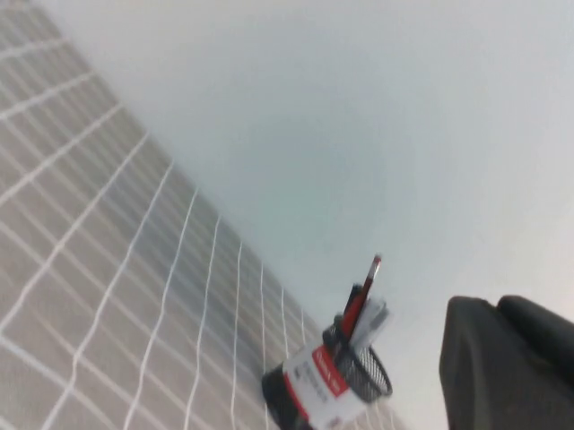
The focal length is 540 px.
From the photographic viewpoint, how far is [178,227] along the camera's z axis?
2.020 feet

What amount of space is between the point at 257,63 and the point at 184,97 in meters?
0.108

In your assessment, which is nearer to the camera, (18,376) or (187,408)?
(18,376)

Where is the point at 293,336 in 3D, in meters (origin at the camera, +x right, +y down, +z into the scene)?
(0.016, 0.149, 0.704)

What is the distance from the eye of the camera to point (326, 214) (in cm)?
80.0

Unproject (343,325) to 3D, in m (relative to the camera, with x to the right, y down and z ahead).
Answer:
(0.058, 0.098, 0.514)

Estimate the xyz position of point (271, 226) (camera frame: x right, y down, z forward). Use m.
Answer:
(-0.015, 0.006, 0.805)

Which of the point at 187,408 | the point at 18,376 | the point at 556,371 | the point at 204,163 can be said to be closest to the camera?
the point at 556,371

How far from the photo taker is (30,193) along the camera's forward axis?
40.9 centimetres

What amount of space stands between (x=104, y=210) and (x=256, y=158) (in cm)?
30.7

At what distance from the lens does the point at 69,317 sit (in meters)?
0.357

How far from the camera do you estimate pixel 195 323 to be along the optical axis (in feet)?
1.636

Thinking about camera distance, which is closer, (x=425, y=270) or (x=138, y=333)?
(x=138, y=333)

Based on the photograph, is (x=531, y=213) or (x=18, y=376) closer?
(x=18, y=376)

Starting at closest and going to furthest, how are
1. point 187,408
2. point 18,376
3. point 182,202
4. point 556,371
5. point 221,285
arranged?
point 556,371 → point 18,376 → point 187,408 → point 221,285 → point 182,202

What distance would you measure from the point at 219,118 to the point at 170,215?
0.597ft

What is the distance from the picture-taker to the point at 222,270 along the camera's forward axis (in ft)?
2.120

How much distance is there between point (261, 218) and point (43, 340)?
19.42 inches

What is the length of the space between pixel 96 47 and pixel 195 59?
125 millimetres

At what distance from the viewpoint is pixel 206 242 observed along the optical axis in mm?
660

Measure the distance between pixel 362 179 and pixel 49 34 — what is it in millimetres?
443

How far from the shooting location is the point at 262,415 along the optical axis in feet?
1.626

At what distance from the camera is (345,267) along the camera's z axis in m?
0.836
